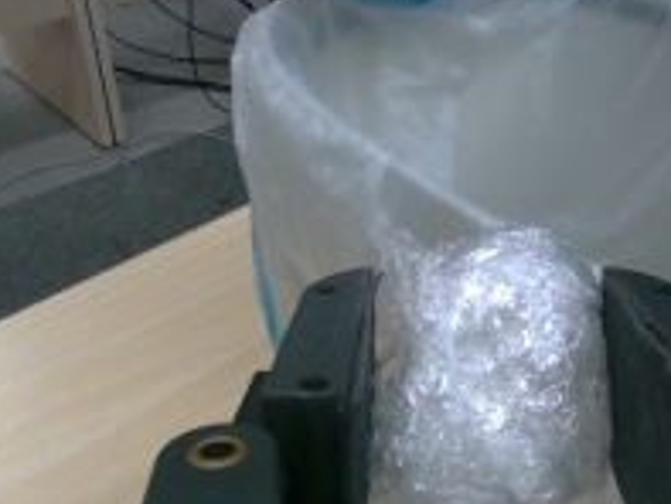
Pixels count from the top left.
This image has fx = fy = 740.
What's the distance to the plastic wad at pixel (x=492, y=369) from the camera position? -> Looks like 9.2 centimeters.
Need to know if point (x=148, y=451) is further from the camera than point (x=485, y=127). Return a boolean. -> true
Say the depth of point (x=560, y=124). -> Somewhere near 31.2 centimeters.
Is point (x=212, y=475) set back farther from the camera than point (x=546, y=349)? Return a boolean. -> false
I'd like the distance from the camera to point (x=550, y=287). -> It's roughly 10.1 centimeters from the lens.
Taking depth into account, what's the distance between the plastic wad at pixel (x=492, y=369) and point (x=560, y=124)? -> approx 24.3 centimeters
